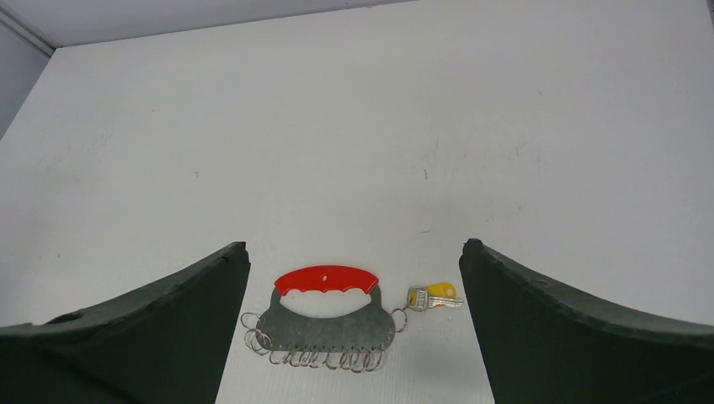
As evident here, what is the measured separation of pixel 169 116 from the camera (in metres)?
0.58

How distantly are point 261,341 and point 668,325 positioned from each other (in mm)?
388

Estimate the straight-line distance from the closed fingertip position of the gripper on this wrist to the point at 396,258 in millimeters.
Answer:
252

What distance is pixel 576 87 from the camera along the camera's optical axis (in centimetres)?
41.8

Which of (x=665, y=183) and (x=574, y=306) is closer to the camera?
(x=574, y=306)

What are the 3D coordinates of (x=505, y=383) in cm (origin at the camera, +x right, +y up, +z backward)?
(4.3, -5.2, -10.5)

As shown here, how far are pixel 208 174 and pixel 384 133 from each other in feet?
0.83

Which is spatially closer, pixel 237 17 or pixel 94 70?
pixel 237 17

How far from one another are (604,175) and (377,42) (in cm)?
34.4

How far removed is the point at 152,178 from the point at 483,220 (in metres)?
0.47

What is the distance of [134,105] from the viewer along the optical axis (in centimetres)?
62.0

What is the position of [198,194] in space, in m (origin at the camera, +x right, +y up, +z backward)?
(-0.221, 0.014, -0.503)

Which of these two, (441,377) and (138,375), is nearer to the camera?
(138,375)

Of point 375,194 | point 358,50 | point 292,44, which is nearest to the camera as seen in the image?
point 375,194

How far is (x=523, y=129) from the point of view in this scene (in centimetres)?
41.5

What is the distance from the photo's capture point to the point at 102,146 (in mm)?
599

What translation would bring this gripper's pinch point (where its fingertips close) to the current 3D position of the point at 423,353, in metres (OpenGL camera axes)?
(0.065, -0.125, -0.201)

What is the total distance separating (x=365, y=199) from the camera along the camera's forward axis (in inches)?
17.00

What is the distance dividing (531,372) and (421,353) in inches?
11.07

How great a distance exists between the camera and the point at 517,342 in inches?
3.81

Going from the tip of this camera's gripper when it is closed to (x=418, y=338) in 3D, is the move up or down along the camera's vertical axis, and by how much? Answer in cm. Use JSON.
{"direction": "down", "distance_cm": 11.4}

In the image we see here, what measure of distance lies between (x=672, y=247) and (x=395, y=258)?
257 millimetres

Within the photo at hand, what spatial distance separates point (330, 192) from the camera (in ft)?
1.47

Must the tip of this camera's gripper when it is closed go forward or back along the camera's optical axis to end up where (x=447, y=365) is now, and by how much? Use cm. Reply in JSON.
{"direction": "forward", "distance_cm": 19.1}

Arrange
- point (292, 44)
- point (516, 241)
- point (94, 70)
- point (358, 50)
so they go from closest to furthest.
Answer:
point (516, 241), point (358, 50), point (292, 44), point (94, 70)

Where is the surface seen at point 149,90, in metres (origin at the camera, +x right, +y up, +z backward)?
(-0.362, 0.199, -0.626)

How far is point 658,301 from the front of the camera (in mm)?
317
